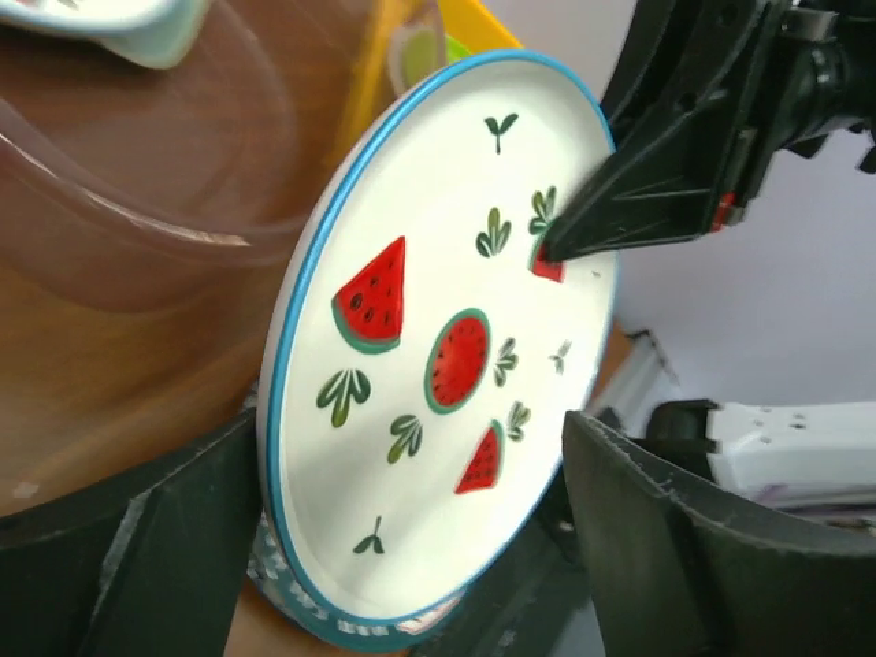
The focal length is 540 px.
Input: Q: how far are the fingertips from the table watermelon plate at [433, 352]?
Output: 0.048 metres.
